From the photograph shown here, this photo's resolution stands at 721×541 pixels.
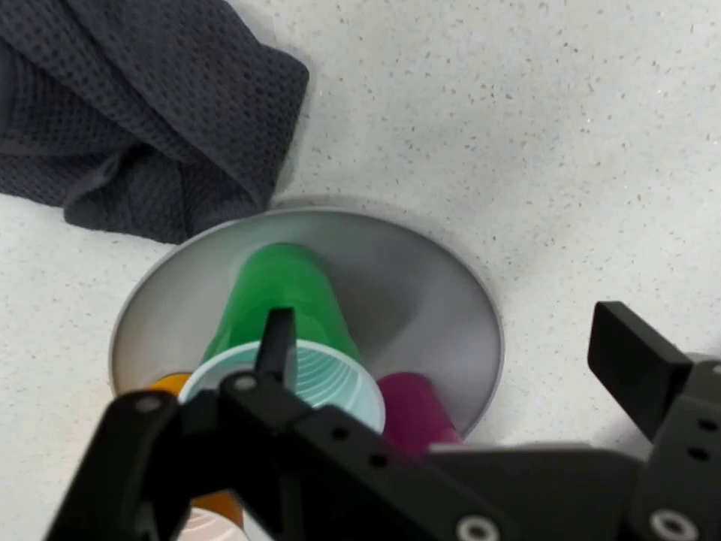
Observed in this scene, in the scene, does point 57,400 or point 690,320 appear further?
point 690,320

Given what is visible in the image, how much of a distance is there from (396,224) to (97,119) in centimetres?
16.4

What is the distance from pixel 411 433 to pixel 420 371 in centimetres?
6.1

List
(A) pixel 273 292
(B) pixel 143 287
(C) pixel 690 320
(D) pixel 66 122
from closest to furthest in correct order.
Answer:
1. (D) pixel 66 122
2. (A) pixel 273 292
3. (B) pixel 143 287
4. (C) pixel 690 320

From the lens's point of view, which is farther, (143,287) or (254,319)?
(143,287)

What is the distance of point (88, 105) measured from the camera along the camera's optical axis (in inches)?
8.60

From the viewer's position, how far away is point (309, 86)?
0.932ft

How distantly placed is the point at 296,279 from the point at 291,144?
0.07 metres

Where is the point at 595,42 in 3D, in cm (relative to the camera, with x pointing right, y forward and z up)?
(12.3, 29.1, 11.9)

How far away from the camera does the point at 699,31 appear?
0.29 metres

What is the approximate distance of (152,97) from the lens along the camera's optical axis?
0.719 feet

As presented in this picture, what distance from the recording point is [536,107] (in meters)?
0.30

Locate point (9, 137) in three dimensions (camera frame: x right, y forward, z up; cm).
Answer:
(-14.1, 21.4, 5.3)

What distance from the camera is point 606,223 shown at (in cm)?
35.2

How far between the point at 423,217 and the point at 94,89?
194 millimetres

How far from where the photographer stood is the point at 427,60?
28.5 centimetres

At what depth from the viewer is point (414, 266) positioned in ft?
1.13

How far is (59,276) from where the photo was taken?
1.069ft

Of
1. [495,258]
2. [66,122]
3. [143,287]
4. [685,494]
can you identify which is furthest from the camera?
[495,258]

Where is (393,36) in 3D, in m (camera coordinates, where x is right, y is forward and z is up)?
(0.016, 0.276, 0.118)

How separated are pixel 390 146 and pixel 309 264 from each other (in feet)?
0.27

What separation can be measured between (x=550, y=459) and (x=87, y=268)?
30.7 cm

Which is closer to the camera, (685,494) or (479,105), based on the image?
(685,494)
